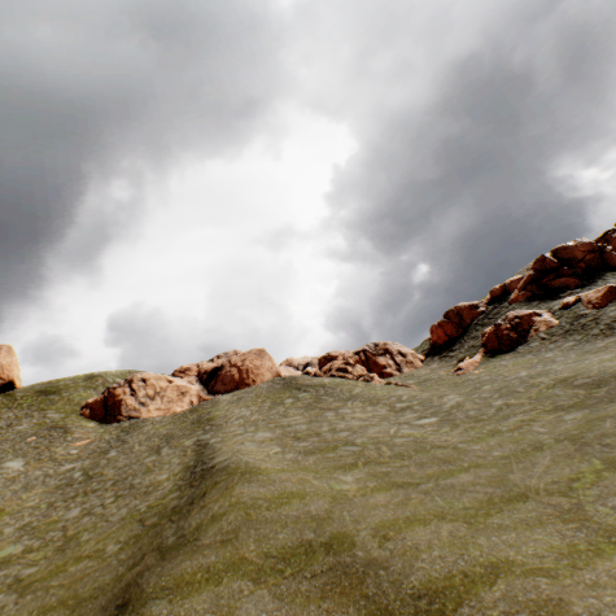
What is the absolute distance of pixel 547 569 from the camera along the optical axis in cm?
957

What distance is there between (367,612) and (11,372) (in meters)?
78.4

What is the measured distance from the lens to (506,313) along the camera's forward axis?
45953 millimetres

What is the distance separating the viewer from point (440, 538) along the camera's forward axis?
38.3 ft

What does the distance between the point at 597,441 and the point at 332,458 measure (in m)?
10.6

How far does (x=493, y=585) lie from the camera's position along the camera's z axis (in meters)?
9.45

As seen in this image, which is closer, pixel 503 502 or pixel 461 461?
pixel 503 502

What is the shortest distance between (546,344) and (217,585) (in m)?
31.8

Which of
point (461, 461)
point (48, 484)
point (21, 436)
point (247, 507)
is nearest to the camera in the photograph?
point (247, 507)

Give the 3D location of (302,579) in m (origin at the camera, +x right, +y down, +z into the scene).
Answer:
(-0.20, 7.11, 11.54)

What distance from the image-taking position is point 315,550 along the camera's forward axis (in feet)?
40.8

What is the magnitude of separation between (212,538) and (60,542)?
10.6 meters

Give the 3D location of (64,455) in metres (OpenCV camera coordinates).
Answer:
(-21.59, 12.95, 36.29)

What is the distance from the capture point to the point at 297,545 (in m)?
12.9

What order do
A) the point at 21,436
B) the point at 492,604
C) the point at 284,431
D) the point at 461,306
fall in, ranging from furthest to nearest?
the point at 461,306
the point at 21,436
the point at 284,431
the point at 492,604

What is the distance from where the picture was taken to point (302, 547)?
12.7m

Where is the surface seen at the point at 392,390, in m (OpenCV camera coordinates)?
(6.76, 6.70, 35.18)

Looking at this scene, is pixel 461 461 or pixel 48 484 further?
pixel 48 484

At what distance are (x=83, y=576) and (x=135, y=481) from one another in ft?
32.9

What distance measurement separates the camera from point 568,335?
33.9 meters

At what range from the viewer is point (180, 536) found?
50.1 feet

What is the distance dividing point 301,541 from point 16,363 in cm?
7723
